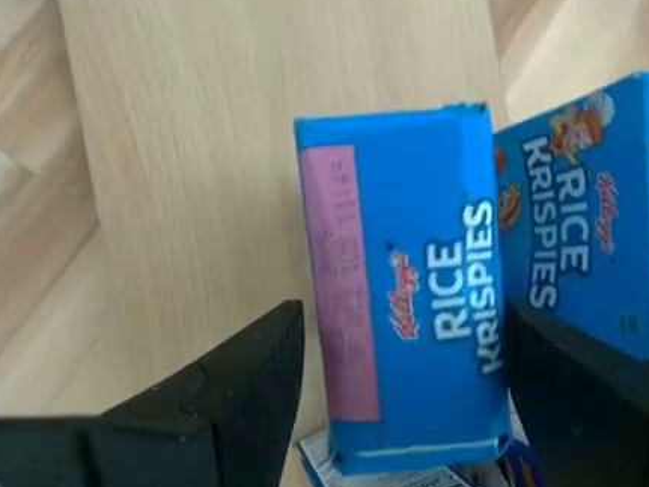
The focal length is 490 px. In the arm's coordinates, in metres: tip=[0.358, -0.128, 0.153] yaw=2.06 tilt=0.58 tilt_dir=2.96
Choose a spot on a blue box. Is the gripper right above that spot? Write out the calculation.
Blue box: pixel (402, 282)
Spot straight below the gripper: (405, 321)
Offset right in the picture ≈ -0.007 m
Offset up in the picture ≈ 0.010 m
Picture right, in the arm's axes = (cos(yaw), sin(yaw)) = (cos(2.06), sin(2.06)) = (-0.470, 0.883)
Picture up, in the arm's axes = (-sin(yaw), cos(yaw)) = (-0.883, -0.470)
Move = offset right × picture right + offset up × picture up = -0.007 × (-0.470, 0.883) + 0.010 × (-0.883, -0.470) = (-0.006, -0.011) m
New position = tip + move = (0.358, -0.128) + (-0.006, -0.011) = (0.352, -0.139) m
Distance to move = √((-0.006)² + (-0.011)²) = 0.013 m
Lined up (within 0.02 m)? 0.013 < 0.02, so yes
